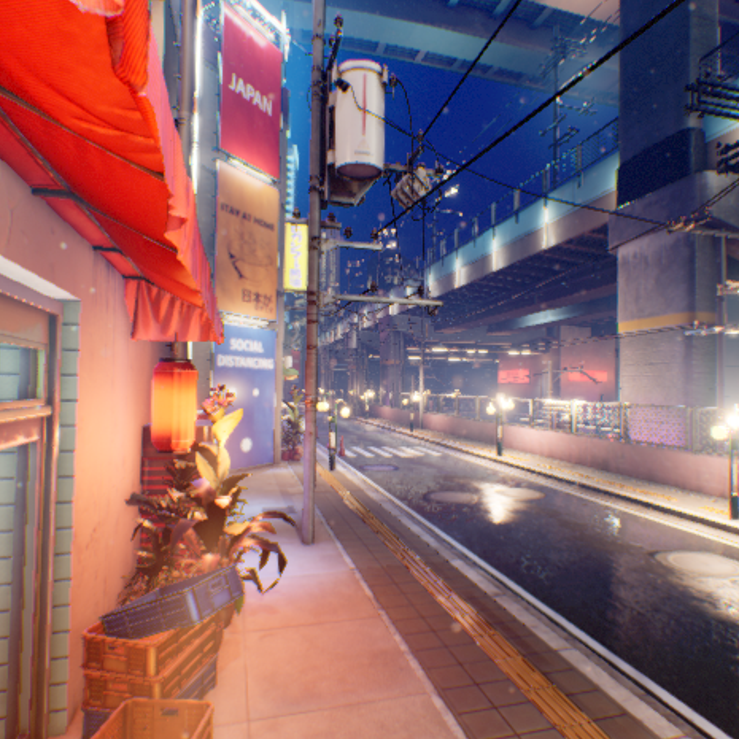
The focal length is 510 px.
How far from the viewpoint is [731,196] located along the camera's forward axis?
15.1 m

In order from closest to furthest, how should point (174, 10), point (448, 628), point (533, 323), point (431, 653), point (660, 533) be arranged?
1. point (431, 653)
2. point (448, 628)
3. point (174, 10)
4. point (660, 533)
5. point (533, 323)

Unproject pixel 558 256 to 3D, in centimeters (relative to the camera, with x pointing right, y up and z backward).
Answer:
(950, 564, -2522)

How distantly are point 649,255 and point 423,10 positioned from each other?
2130 centimetres

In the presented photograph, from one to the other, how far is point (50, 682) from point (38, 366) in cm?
235

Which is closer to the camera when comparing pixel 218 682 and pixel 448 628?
pixel 218 682

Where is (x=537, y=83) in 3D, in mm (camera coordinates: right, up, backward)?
(12326, 20843, -36833)

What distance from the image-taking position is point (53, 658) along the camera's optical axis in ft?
12.7

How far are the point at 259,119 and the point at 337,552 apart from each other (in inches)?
542

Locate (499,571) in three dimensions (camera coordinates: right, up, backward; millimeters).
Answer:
(2052, -3163, -7899)

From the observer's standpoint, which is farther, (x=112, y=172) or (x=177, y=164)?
(x=112, y=172)

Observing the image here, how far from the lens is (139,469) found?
6535 mm

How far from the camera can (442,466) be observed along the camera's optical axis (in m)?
18.4

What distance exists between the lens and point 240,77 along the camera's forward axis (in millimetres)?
15469

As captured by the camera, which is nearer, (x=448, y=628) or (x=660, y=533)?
(x=448, y=628)

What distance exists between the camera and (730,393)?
58266 mm

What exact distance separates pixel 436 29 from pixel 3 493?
3295 centimetres

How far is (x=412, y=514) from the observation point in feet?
37.5

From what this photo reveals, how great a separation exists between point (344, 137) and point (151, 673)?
290 inches

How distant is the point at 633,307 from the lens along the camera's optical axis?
17.4m

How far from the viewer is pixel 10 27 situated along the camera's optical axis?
3.75ft

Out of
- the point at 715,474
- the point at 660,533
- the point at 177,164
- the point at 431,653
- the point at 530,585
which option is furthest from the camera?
the point at 715,474

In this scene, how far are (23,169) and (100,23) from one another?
2.09 m
